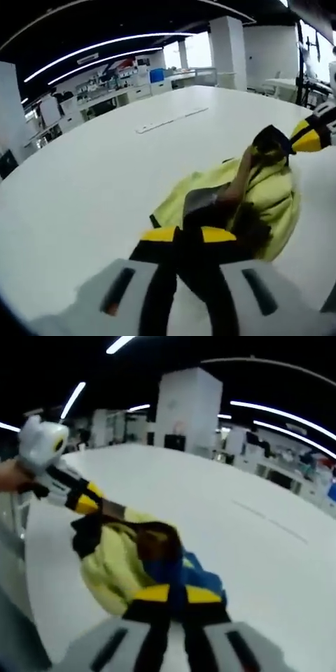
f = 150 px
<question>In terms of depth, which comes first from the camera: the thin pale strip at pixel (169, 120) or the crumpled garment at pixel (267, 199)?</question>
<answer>the crumpled garment</answer>
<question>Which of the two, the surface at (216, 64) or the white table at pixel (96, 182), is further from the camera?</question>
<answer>the surface at (216, 64)</answer>
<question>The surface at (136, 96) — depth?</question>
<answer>about 217.8 cm</answer>
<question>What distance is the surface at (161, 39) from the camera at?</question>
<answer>about 485.5 cm</answer>
